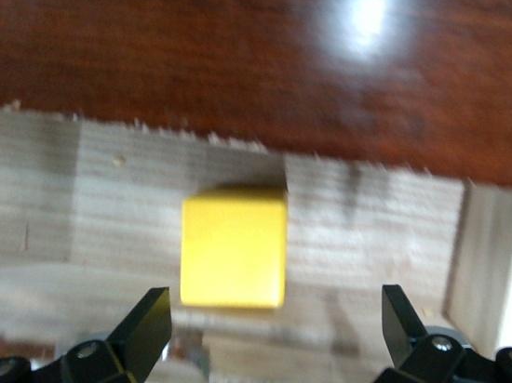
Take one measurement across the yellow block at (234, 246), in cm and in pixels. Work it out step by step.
Real span ≈ 4.9 cm
Opposite edges: (182, 245), (285, 248)
Span in the image = √((285 − 182)² + (248 − 245)²) = 103 px
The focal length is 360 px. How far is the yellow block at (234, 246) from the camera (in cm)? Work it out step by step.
Distance from the camera = focal length × real span ÷ span in the image = 360 × 4.9 ÷ 103 = 17.1 cm
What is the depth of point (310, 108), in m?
0.13
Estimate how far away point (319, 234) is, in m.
0.22
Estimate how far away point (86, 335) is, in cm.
15.8
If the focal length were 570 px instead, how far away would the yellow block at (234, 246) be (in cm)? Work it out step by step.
Distance from the camera = focal length × real span ÷ span in the image = 570 × 4.9 ÷ 103 = 27.1 cm
